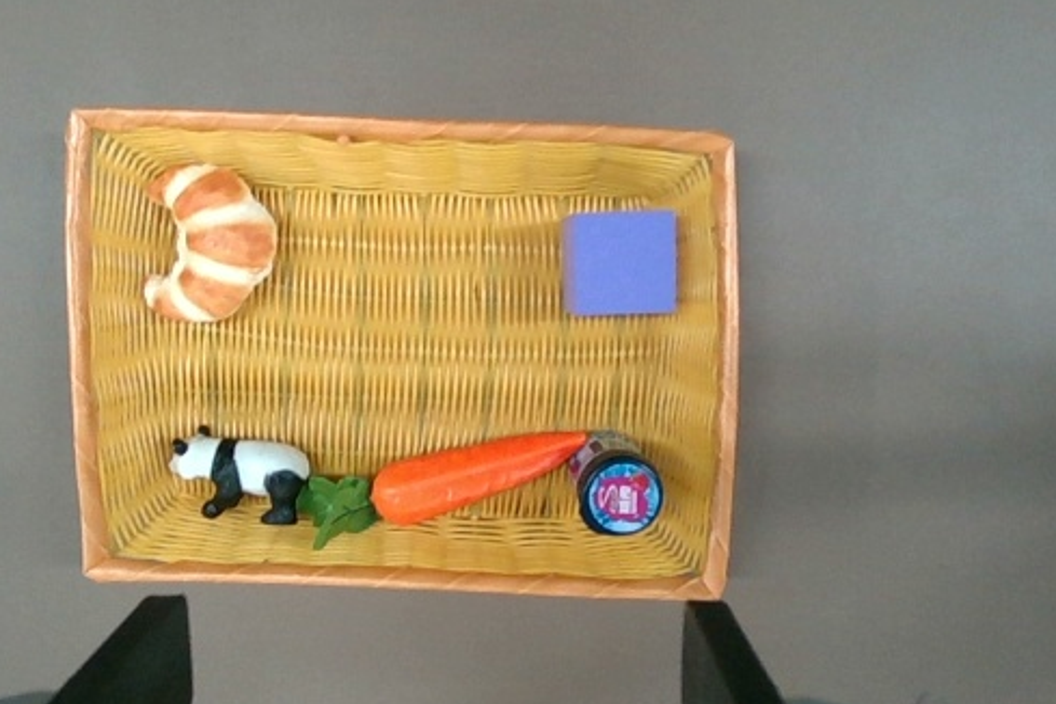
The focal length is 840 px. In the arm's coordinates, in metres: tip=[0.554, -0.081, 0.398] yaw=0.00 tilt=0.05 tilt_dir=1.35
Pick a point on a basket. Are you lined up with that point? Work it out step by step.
Basket: pixel (407, 329)
Where the gripper would land: (468, 402)
Offset right in the picture: about -0.039 m
Offset up in the picture: about 0.050 m
Picture right, in the arm's axes = (cos(yaw), sin(yaw)) = (cos(0.00), sin(0.00)) = (1.000, 0.000)
Picture up, in the arm's axes = (-sin(yaw), cos(yaw)) = (0.000, 1.000)
Move = offset right * picture right + offset up * picture up = -0.039 * (1.000, 0.000) + 0.050 * (0.000, 1.000) = (-0.039, 0.050) m
New position = tip + move = (0.554, -0.081) + (-0.039, 0.050) = (0.515, -0.031) m
Distance to move = sqrt((-0.039)^2 + 0.050^2) = 0.063 m
Lined up (within 0.02 m)? 0.063 >= 0.02, so no
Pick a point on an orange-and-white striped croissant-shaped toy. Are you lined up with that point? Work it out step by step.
Orange-and-white striped croissant-shaped toy: pixel (225, 242)
Where the gripper would land: (468, 402)
Offset right in the picture: about -0.142 m
Offset up in the picture: about 0.106 m
Picture right, in the arm's axes = (cos(yaw), sin(yaw)) = (cos(0.00), sin(0.00)) = (1.000, 0.000)
Picture up, in the arm's axes = (-sin(yaw), cos(yaw)) = (0.000, 1.000)
Move = offset right * picture right + offset up * picture up = -0.142 * (1.000, 0.000) + 0.106 * (0.000, 1.000) = (-0.142, 0.106) m
New position = tip + move = (0.554, -0.081) + (-0.142, 0.106) = (0.412, 0.025) m
Distance to move = sqrt((-0.142)^2 + 0.106^2) = 0.177 m
Lined up (within 0.02 m)? 0.177 >= 0.02, so no
